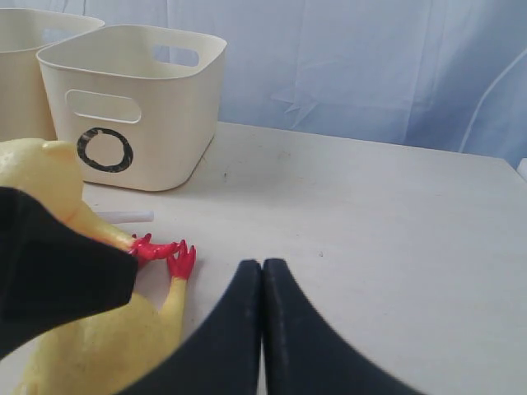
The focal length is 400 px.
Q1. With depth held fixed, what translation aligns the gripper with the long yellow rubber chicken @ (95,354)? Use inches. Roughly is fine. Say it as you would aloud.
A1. left four inches; down four inches

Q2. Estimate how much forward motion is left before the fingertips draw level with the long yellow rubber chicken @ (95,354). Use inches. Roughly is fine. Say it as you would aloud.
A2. three inches

